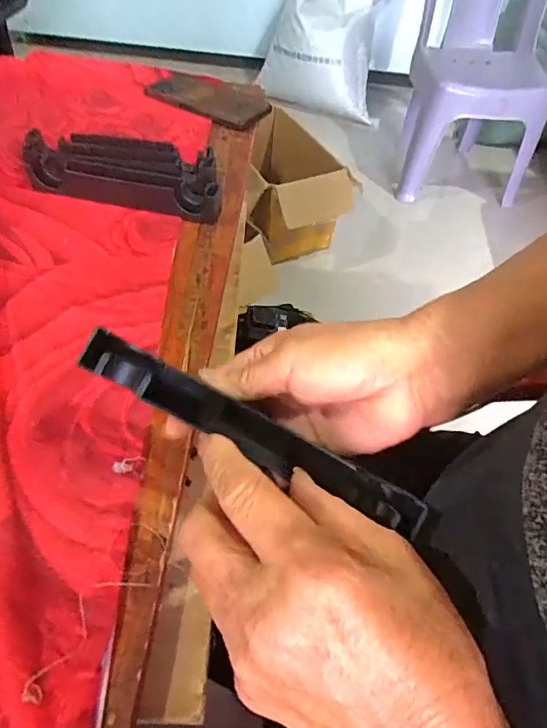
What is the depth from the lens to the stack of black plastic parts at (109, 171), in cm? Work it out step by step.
Edge pixels: (23, 162), (220, 187)
True span across the view: about 20.6 cm
Apparent span = sqrt((220 - 23)^2 + (187 - 162)^2) = 199 px
Focal length: about 490 px
Depth = focal length * true span / apparent span = 490 * 20.6 / 199 = 50.7 cm
